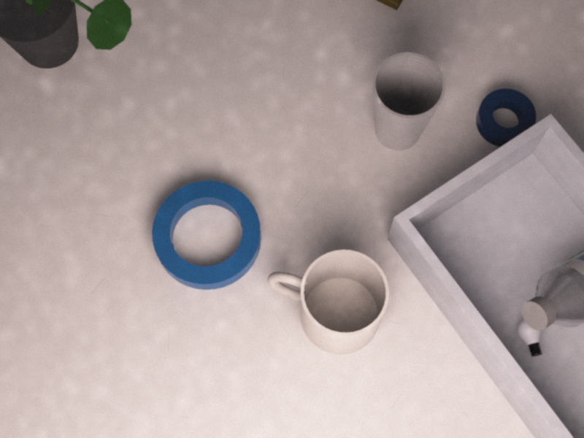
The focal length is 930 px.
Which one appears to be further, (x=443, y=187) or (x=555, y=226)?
(x=555, y=226)

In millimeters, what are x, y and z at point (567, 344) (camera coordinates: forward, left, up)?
(961, -284, -129)

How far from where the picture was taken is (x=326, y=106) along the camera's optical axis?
1.050m

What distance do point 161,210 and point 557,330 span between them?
1.414 ft

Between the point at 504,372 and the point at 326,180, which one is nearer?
the point at 504,372

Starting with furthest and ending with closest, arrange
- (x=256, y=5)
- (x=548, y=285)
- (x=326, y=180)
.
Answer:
(x=256, y=5) > (x=326, y=180) > (x=548, y=285)

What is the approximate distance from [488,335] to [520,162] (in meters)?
0.227

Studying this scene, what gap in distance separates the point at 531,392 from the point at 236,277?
31.7 centimetres

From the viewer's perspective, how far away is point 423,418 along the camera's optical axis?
94.1 centimetres

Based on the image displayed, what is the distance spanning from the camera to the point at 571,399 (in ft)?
3.095

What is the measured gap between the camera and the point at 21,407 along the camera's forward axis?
94.7cm

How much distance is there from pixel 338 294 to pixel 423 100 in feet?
0.746

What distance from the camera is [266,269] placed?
3.250 feet

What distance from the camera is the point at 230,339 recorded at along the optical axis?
0.967 meters

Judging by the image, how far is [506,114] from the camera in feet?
3.430

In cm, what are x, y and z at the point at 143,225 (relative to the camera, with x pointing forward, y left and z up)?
(100.7, 16.0, -0.7)

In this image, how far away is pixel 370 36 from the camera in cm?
107.8

